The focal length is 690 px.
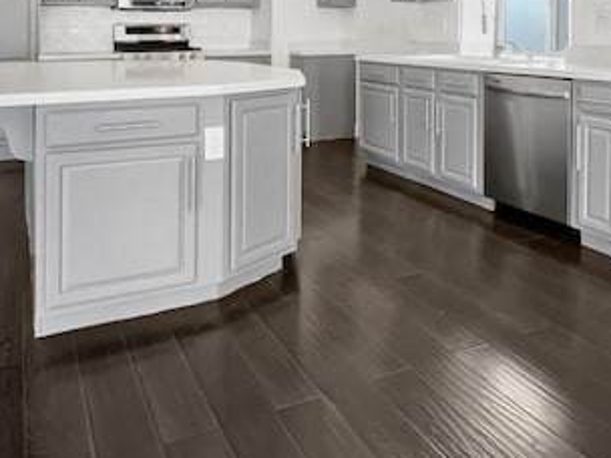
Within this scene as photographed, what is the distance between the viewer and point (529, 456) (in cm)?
194

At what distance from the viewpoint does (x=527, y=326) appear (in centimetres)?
280

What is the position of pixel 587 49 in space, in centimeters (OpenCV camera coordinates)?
(178, -114, 427)

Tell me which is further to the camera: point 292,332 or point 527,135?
point 527,135

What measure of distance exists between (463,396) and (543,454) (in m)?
0.36

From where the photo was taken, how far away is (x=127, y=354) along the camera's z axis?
2.51 m

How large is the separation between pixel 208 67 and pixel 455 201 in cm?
206

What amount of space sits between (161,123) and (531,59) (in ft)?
10.3

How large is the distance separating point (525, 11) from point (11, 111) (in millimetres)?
4217

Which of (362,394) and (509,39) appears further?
(509,39)

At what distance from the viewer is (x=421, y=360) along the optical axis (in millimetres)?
2514

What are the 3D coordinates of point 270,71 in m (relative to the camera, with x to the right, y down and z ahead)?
(-0.17, -0.76, 3.27)

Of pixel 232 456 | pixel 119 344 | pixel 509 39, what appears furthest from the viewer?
pixel 509 39

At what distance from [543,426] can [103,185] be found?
5.49 ft

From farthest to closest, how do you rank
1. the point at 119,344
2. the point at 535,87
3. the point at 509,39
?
the point at 509,39
the point at 535,87
the point at 119,344

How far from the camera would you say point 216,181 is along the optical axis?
9.12 ft

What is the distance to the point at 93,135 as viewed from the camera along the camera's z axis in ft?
8.21

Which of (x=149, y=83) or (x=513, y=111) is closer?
(x=149, y=83)

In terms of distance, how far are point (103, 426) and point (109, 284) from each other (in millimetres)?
724

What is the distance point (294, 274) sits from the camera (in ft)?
11.0

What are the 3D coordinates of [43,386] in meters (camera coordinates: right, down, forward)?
(-0.84, 0.50, 2.30)

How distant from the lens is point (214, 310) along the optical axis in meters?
2.88

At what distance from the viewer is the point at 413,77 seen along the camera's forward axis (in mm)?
5002
